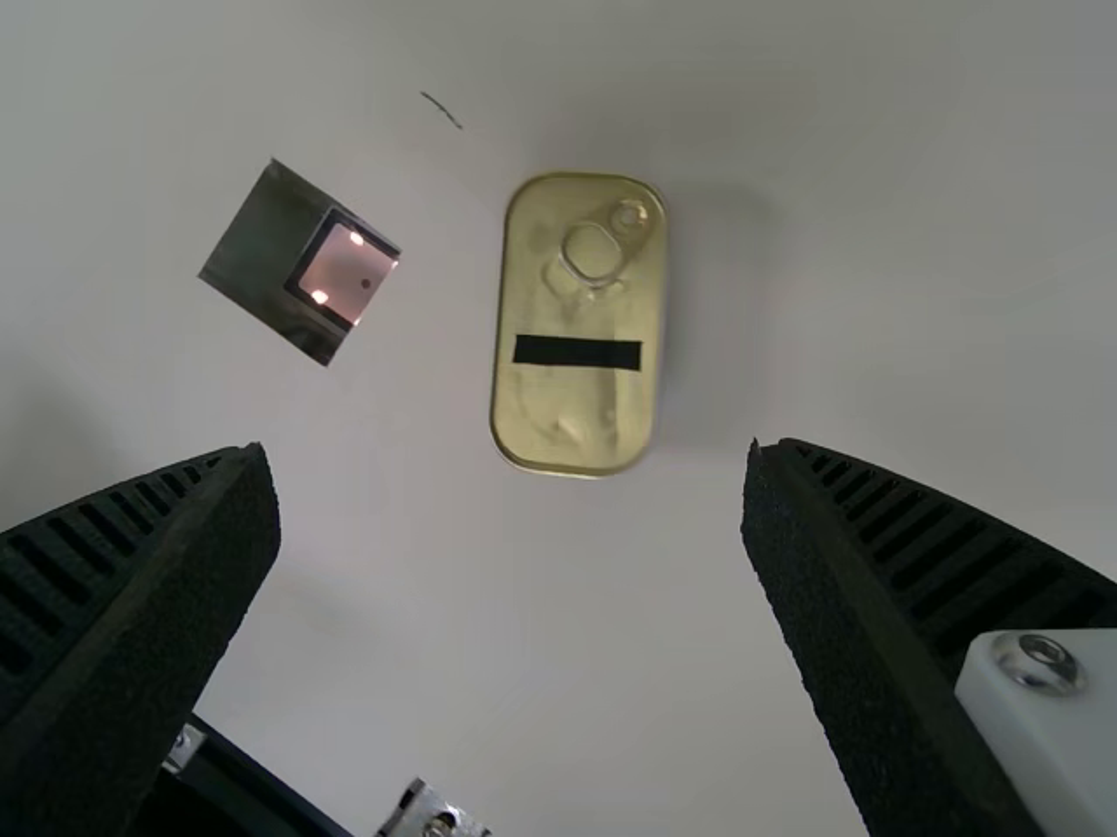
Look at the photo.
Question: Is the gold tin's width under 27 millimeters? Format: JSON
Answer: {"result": false}

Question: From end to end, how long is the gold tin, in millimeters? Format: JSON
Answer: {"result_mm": 98}

